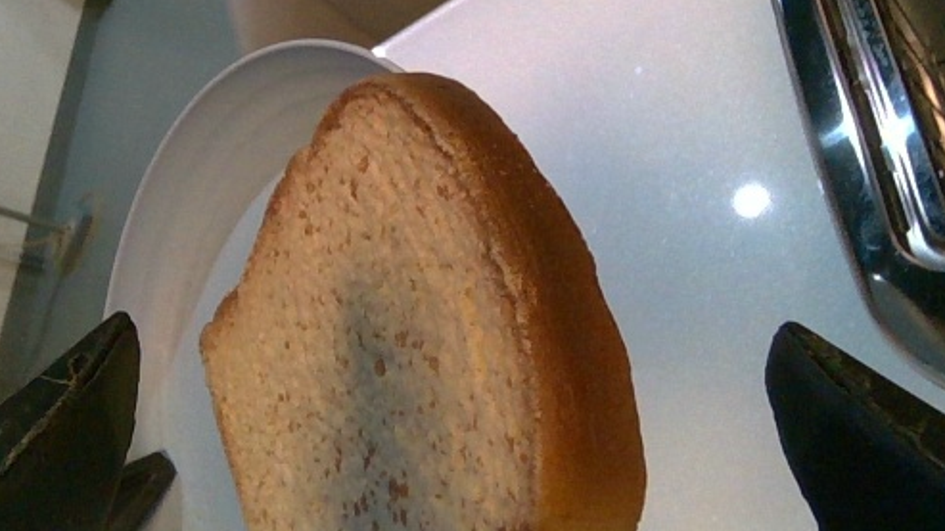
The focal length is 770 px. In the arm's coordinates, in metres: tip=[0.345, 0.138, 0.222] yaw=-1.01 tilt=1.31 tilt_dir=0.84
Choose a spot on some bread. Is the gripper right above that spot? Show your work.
Bread: at (416, 357)
Spot straight below the gripper: (506, 372)
Gap right in the image ≈ -0.022 m
Gap up in the image ≈ 0.012 m
Image right, in the arm's axes = (cos(yaw), sin(yaw)) = (cos(-1.01), sin(-1.01)) = (0.532, -0.847)
Image up, in the arm's axes = (-sin(yaw), cos(yaw)) = (0.847, 0.532)
Move = gap right * image right + gap up * image up = -0.022 * (0.532, -0.847) + 0.012 * (0.847, 0.532) = (-0.002, 0.025) m
Goal = tip + move = (0.345, 0.138) + (-0.002, 0.025) = (0.343, 0.163) m
Length of the move = sqrt((-0.002)^2 + 0.025^2) = 0.025 m
Lined up (within 0.02 m)? 0.025 >= 0.02, so no
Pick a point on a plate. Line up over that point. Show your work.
Plate: at (221, 160)
Spot straight below the gripper: (506, 372)
Gap right in the image ≈ -0.125 m
Gap up in the image ≈ 0.121 m
Image right, in the arm's axes = (cos(yaw), sin(yaw)) = (cos(-1.01), sin(-1.01)) = (0.532, -0.847)
Image up, in the arm's axes = (-sin(yaw), cos(yaw)) = (0.847, 0.532)
Move = gap right * image right + gap up * image up = -0.125 * (0.532, -0.847) + 0.121 * (0.847, 0.532) = (0.036, 0.170) m
Goal = tip + move = (0.345, 0.138) + (0.036, 0.170) = (0.381, 0.308) m
Length of the move = sqrt(0.036^2 + 0.170^2) = 0.174 m
Lined up before the move (within 0.02 m)? 0.174 >= 0.02, so no
